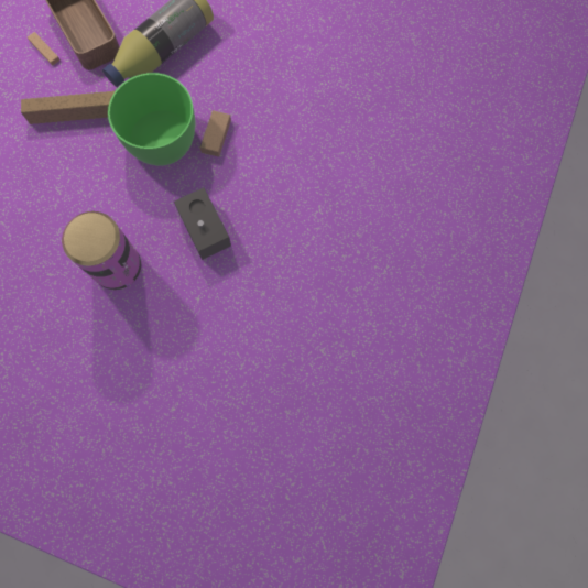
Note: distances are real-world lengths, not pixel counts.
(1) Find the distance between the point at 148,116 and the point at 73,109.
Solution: 10.1 cm
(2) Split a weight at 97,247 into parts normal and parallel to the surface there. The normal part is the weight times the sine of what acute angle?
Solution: 90 deg
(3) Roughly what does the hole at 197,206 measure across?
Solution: 2.1 cm
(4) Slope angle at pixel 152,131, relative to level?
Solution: 0 deg
